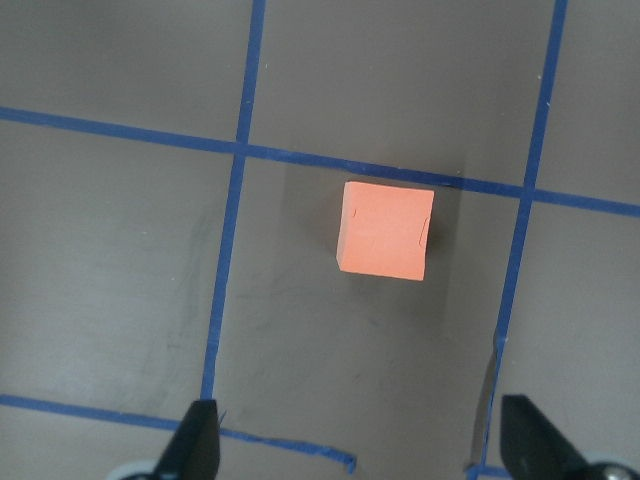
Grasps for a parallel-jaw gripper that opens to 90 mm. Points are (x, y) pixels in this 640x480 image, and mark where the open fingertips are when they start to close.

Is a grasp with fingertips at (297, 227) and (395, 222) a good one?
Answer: No

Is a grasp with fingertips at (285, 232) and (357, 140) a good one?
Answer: No

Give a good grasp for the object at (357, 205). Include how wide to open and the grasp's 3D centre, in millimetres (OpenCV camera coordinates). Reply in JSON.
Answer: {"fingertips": [[329, 223], [432, 234]], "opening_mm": 78, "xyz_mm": [45, -10, 348]}

